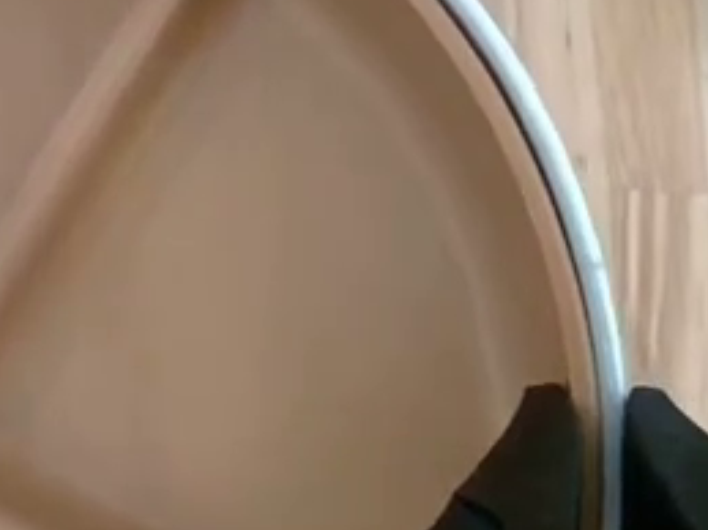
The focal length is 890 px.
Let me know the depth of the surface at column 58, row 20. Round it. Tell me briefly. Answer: Its depth is about 13 centimetres.
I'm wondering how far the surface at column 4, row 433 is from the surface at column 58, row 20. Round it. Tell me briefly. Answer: Straight line: 6 centimetres.
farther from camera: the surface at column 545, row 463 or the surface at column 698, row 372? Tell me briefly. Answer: The surface at column 698, row 372 is deeper.
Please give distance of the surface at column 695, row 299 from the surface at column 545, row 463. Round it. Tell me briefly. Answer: Just about 16 centimetres.
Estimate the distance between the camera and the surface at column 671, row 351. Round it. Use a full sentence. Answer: The camera is 22 centimetres from the surface at column 671, row 351.
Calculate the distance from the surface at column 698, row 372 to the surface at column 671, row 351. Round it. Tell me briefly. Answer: Looks like 1 centimetre.
